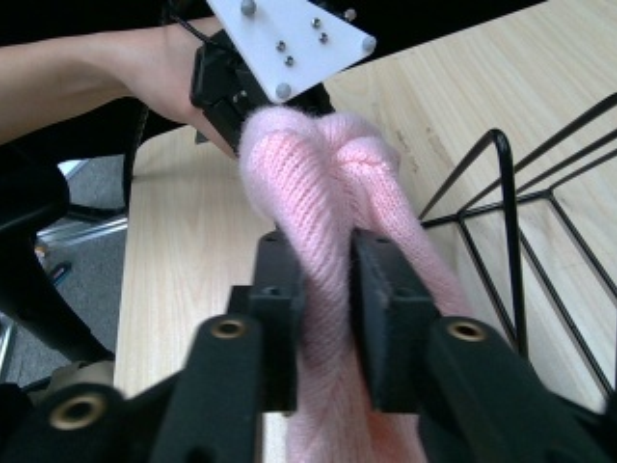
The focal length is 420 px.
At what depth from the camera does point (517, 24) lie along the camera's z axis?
1.376 ft

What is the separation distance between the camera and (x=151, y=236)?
0.370 m

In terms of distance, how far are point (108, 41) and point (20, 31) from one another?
74.5 centimetres

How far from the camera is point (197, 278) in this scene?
33.3 cm

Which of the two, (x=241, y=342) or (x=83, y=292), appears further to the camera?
(x=83, y=292)

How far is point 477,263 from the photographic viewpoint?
0.289m

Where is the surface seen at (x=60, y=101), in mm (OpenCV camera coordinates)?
(-183, -96, 297)

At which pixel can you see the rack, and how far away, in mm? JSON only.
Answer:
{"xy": [567, 222], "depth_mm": 288}

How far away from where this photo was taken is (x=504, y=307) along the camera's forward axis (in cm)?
26.6

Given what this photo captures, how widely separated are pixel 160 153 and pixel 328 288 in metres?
0.390

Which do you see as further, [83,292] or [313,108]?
[83,292]

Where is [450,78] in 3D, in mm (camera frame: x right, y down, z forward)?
(131, -143, 398)

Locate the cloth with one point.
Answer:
(326, 174)

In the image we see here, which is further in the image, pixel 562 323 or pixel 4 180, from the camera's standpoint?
pixel 4 180

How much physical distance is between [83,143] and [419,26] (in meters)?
1.008

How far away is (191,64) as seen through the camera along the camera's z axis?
0.806 ft

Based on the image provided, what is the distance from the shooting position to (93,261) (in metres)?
1.287

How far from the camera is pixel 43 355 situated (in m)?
1.137
